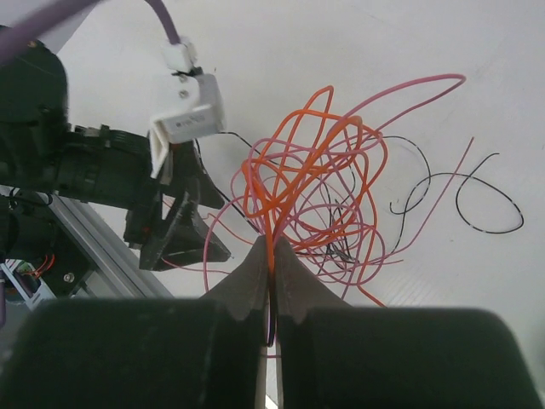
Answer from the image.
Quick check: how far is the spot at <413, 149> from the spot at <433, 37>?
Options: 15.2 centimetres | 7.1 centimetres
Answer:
15.2 centimetres
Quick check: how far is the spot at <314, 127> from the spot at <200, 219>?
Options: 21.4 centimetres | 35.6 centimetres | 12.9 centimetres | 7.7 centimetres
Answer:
21.4 centimetres
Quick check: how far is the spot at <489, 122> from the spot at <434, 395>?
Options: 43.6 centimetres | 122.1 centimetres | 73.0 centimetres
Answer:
43.6 centimetres
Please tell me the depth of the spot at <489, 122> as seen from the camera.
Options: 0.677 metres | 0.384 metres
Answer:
0.384 metres
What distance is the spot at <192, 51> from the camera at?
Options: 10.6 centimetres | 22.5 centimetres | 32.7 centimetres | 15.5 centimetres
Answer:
22.5 centimetres
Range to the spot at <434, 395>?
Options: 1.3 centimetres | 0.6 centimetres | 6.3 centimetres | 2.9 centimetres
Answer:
2.9 centimetres
